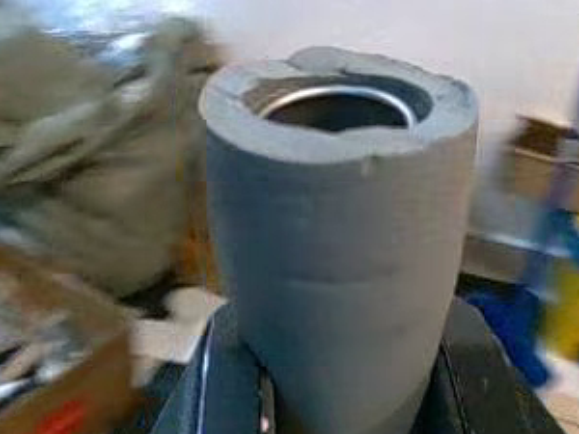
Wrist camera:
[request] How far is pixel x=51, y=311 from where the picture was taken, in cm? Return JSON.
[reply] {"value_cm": 124.8}
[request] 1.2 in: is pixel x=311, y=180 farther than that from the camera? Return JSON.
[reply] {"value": true}
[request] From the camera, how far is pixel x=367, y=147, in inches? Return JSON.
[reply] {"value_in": 2.5}
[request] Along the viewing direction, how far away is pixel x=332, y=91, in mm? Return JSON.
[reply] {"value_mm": 80}
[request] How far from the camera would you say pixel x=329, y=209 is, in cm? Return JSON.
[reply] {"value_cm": 6.5}
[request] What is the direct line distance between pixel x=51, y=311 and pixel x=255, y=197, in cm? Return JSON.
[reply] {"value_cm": 124.9}
